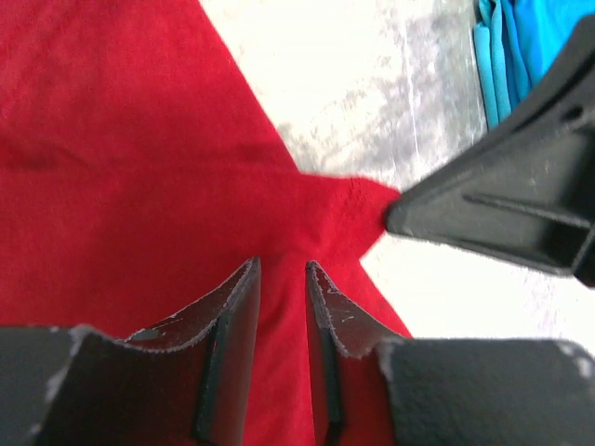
excess range of point (x=301, y=139) relative to point (x=239, y=240): 4 cm
farther item, point (x=68, y=116) vs point (x=353, y=270): point (x=353, y=270)
camera-to-point (x=433, y=40) distance: 30 cm
farther from camera (point (x=429, y=255) vs point (x=95, y=95)): point (x=429, y=255)
point (x=95, y=95) ↔ point (x=429, y=255) distance: 25 cm
